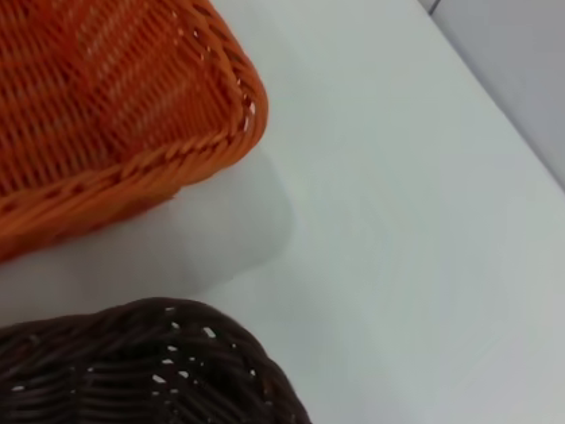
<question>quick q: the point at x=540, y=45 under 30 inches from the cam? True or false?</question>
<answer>True</answer>
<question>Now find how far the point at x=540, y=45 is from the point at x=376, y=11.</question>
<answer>Approximately 4.0 inches</answer>
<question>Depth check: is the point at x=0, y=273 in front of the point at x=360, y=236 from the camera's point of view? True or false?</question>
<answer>True</answer>
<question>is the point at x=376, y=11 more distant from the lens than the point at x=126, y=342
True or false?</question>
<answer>True</answer>
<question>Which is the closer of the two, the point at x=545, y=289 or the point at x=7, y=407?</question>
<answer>The point at x=7, y=407</answer>
